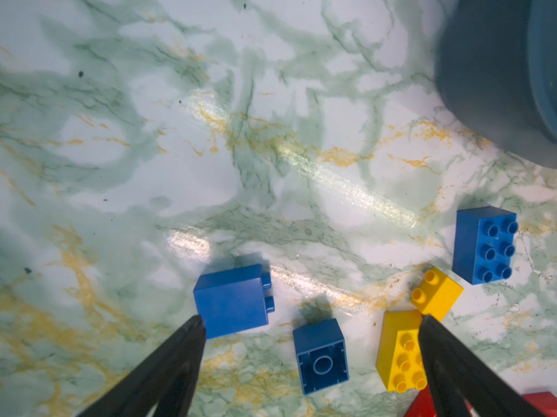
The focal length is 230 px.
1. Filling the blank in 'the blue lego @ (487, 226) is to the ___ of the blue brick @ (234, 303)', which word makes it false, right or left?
left
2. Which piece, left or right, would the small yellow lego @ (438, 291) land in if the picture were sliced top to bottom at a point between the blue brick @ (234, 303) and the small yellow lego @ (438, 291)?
right
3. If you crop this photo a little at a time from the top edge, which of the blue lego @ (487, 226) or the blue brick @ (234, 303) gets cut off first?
the blue lego
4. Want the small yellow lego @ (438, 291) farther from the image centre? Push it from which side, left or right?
left
